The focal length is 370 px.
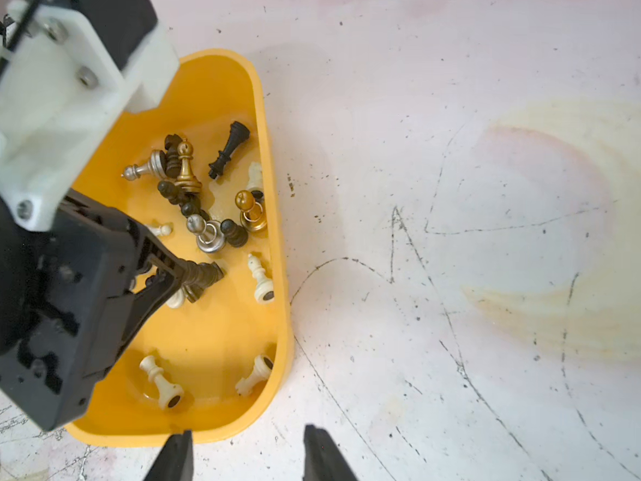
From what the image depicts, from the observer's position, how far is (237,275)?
0.272 meters

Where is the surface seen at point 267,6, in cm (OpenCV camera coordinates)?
(-5.3, -21.0, 35.0)

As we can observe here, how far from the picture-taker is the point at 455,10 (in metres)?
0.310

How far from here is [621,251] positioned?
24.4 centimetres

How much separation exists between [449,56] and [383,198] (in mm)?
114

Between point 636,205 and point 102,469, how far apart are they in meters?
0.381

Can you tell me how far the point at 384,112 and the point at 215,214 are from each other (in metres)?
0.150

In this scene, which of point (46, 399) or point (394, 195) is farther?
point (394, 195)

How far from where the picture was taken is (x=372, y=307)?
25.5 centimetres

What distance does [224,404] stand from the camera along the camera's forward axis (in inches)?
9.49

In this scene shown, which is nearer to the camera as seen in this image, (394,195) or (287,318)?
(287,318)

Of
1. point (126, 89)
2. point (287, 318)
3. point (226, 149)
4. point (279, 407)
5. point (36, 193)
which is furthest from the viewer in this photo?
point (226, 149)

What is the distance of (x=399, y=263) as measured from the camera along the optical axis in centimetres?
26.0

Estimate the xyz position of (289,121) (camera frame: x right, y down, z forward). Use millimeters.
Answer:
(-28, -93, 308)

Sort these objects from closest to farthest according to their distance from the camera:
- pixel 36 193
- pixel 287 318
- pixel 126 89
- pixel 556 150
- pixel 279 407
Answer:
pixel 36 193 < pixel 126 89 < pixel 287 318 < pixel 279 407 < pixel 556 150

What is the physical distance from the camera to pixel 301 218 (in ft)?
0.921

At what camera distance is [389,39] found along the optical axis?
12.32 inches

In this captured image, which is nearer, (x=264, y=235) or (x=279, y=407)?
(x=279, y=407)

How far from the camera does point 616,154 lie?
0.854 feet

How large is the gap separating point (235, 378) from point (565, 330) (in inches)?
7.73

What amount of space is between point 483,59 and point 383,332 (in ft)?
0.641

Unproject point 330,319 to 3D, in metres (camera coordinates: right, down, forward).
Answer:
(0.004, 0.050, 0.256)

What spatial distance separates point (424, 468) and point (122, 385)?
20.8cm
